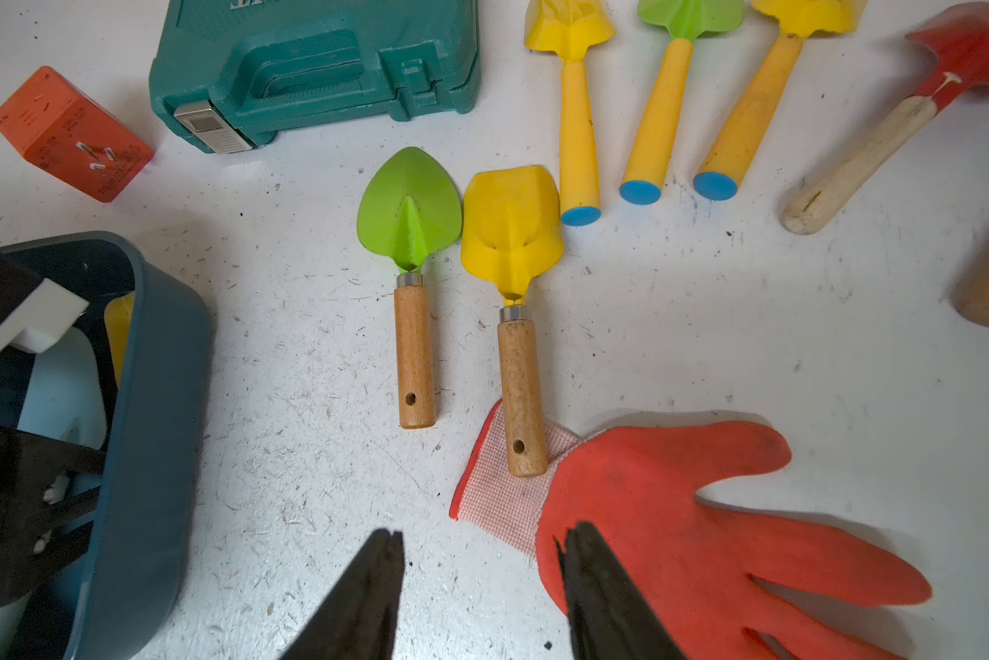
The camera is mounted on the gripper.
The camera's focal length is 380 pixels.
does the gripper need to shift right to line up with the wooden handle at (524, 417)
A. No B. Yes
B
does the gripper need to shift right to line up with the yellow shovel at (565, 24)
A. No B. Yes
B
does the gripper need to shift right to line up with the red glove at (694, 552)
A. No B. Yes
B
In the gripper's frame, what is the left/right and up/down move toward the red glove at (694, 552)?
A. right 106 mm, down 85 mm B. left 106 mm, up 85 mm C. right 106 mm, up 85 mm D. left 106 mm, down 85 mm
A
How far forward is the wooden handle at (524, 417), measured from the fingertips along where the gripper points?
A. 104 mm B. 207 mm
A
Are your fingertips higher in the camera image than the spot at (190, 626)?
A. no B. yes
B
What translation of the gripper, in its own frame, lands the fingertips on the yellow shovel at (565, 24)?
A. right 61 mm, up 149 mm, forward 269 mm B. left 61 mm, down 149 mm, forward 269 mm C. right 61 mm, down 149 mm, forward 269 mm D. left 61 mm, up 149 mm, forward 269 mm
A
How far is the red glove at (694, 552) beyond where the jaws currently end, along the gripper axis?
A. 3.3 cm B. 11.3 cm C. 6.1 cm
C
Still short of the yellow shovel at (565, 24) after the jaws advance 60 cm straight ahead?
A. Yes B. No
B
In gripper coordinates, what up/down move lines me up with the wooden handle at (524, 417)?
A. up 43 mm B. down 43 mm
B
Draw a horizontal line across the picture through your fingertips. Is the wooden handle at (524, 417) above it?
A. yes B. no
A
